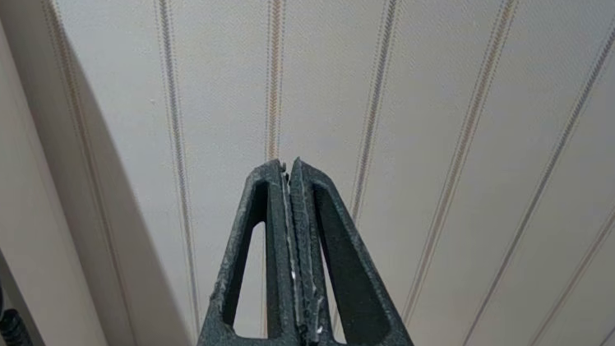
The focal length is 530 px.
### Along the viewing direction, how far away is the point at (43,25) (centimeters)? Tell me briefly.
It's roughly 54 cm from the lens.

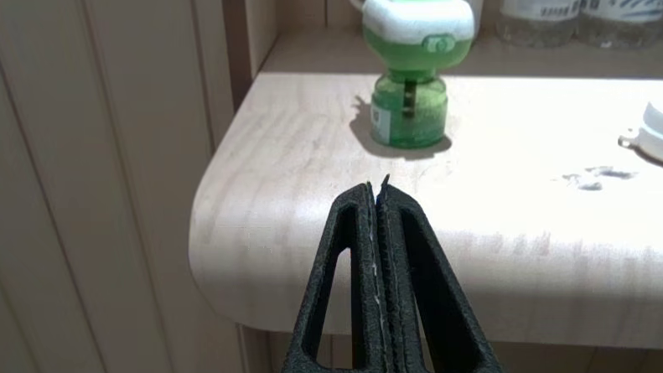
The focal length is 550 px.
### Along the viewing direction, how far away is the point at (251,308) (centimeters)? Tell me briefly.
It's roughly 27 cm from the lens.

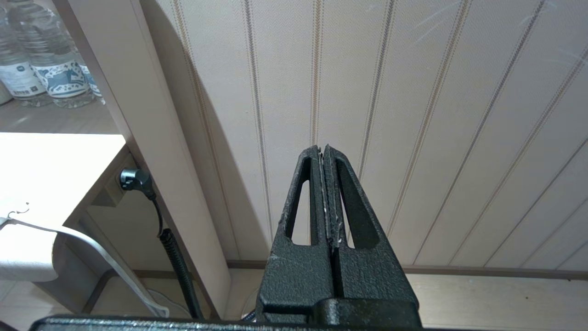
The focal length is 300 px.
### Along the viewing direction, how far away is the point at (125,240) (centimeters)? Tell me briefly.
It's roughly 94 cm from the lens.

